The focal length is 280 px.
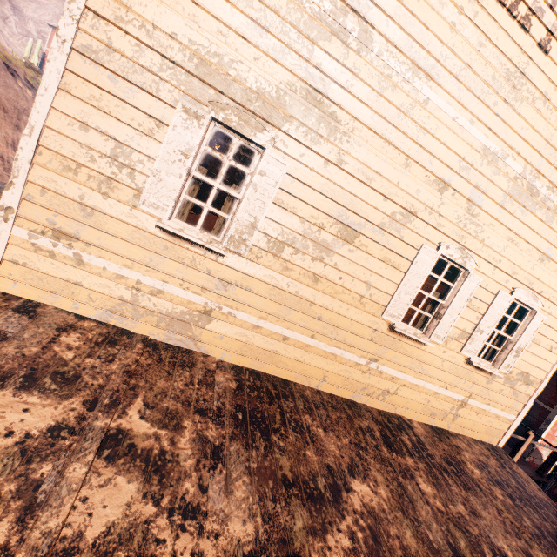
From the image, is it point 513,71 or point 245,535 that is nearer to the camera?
point 245,535

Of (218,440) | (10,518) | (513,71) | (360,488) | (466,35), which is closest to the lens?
(10,518)

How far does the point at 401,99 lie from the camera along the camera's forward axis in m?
3.85

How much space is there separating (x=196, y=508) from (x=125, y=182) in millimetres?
3479

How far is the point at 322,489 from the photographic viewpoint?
312 cm

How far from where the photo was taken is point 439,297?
5.13 meters

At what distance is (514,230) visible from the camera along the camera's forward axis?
192 inches

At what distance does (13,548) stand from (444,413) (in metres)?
6.58

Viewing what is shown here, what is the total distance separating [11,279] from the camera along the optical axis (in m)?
3.40

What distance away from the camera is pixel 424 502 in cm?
373

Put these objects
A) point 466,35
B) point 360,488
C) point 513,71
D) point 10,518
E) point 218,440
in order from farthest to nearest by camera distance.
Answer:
point 513,71 > point 466,35 > point 360,488 > point 218,440 > point 10,518

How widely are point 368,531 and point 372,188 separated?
4187mm

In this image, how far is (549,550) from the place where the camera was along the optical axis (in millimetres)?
4086

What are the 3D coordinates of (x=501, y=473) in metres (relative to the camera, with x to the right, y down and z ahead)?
(4.32, 3.78, 5.39)

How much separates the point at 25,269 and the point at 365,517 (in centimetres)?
492

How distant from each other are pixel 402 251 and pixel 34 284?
517 centimetres

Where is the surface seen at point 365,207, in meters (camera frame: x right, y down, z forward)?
(1.31, -1.06, 4.16)

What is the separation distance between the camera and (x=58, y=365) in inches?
114

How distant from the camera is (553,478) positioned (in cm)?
1112

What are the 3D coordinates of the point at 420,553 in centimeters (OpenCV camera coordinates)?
(154, 298, 302)

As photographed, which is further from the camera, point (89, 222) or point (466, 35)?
point (466, 35)

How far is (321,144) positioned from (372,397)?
175 inches

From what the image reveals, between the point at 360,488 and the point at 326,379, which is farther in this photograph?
the point at 326,379
